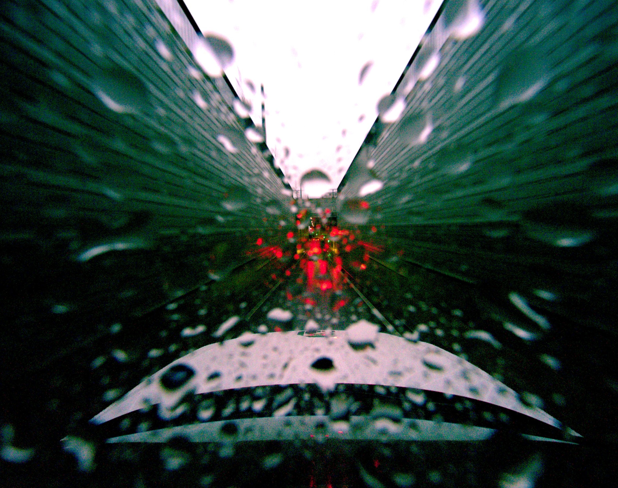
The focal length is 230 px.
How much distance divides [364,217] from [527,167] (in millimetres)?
9107

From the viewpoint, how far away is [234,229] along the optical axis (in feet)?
21.1

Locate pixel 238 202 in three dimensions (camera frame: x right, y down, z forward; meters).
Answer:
(-2.22, -1.18, 6.89)

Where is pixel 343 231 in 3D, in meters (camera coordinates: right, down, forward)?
(2.75, -0.99, 21.12)

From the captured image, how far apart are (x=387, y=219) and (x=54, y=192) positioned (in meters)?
8.00

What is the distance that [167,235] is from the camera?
3.54m

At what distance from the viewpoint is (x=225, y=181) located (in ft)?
19.4

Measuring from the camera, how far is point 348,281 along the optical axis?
31.3 feet

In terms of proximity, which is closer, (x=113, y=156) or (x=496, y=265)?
(x=113, y=156)

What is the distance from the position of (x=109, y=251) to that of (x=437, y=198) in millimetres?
5492

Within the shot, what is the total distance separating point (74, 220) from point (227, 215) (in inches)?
150

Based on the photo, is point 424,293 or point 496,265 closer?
point 496,265

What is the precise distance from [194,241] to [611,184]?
213 inches

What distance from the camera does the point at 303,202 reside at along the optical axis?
27517 mm

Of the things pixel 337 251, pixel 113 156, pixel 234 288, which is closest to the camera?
pixel 113 156

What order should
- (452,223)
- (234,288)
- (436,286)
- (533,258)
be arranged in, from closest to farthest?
(533,258), (452,223), (436,286), (234,288)

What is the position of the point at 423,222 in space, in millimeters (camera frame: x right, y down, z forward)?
(2635, -466, 5528)

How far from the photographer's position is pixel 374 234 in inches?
405

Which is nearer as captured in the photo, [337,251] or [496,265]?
[496,265]

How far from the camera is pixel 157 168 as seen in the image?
3397 millimetres

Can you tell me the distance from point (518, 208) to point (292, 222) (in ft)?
67.1

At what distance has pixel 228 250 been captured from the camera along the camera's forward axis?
5.94 meters

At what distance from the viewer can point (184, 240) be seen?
13.1 ft
